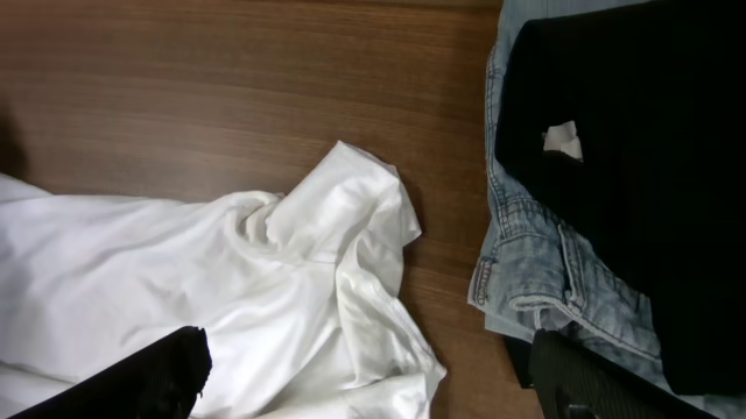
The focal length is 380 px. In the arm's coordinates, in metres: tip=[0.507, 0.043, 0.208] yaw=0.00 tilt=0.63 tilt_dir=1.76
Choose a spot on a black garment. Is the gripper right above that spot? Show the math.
Black garment: at (631, 116)
Going straight down, the gripper lands at: (406, 300)
Error right in the image ≈ 0.134 m
Error up in the image ≈ 0.108 m
Image right, in the arm's axes = (cos(yaw), sin(yaw)) = (cos(0.00), sin(0.00)) = (1.000, 0.000)
Image up, in the arm's axes = (-sin(yaw), cos(yaw)) = (0.000, 1.000)
Move = error right * image right + error up * image up = 0.134 * (1.000, 0.000) + 0.108 * (0.000, 1.000) = (0.134, 0.108) m
New position = tip + move = (0.507, 0.043) + (0.134, 0.108) = (0.641, 0.151) m
Length of the move = sqrt(0.134^2 + 0.108^2) = 0.172 m
Lined up (within 0.02 m)? 0.172 >= 0.02, so no
